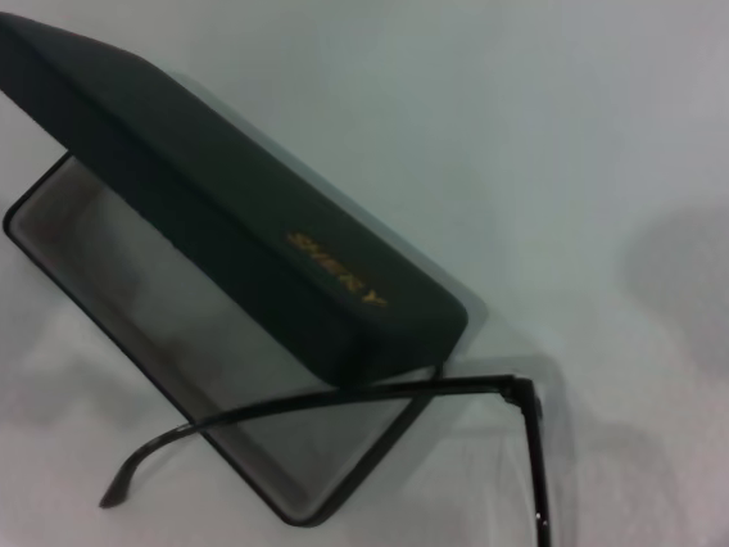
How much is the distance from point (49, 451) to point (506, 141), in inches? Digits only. 7.5
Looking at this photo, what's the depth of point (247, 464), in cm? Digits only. 25.5
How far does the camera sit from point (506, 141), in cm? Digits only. 27.3
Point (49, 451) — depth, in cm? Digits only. 27.2
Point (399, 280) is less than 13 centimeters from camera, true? nope
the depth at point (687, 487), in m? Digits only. 0.230
